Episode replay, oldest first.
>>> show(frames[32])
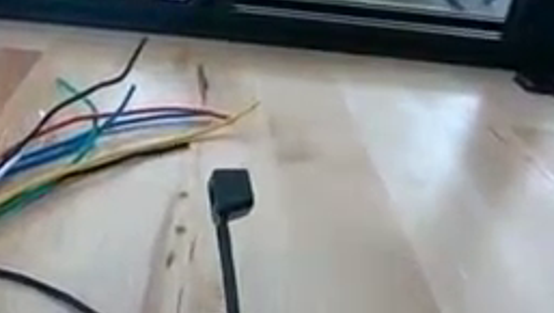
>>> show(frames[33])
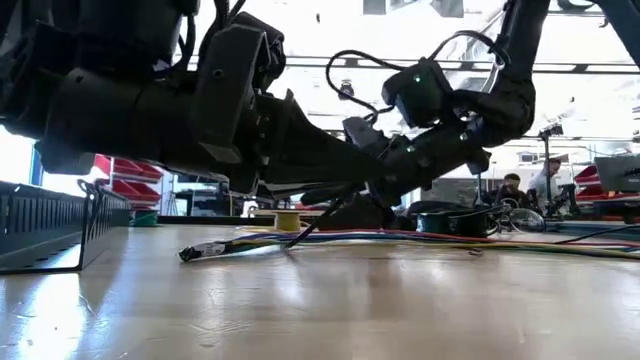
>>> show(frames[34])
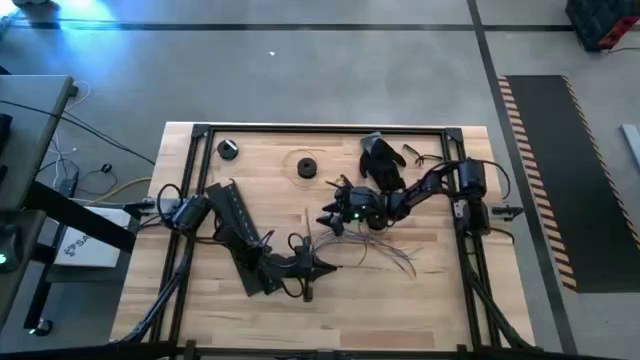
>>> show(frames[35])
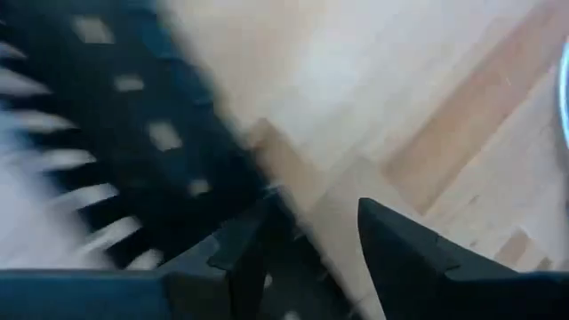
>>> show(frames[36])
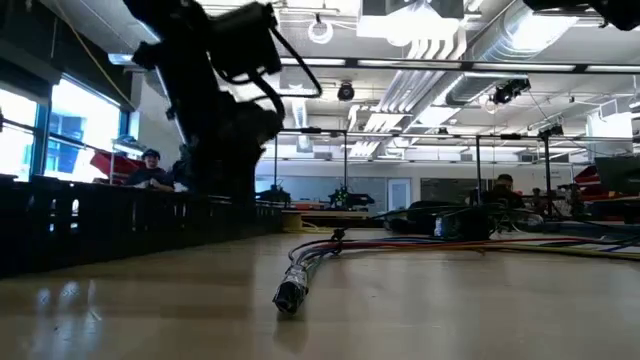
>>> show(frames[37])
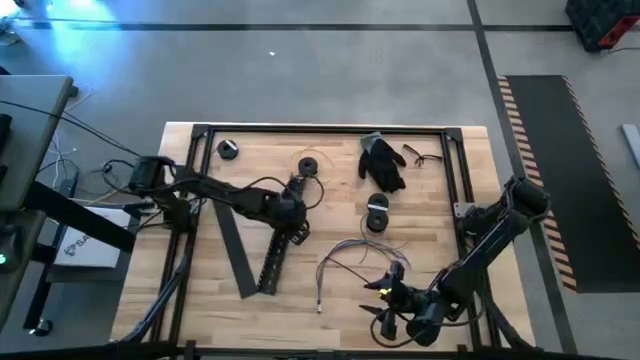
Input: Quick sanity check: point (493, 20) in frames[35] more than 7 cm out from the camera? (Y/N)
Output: Y
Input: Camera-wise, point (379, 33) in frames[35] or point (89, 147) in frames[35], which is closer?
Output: Point (89, 147) in frames[35]
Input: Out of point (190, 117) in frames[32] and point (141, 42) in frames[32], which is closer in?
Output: Point (190, 117) in frames[32]
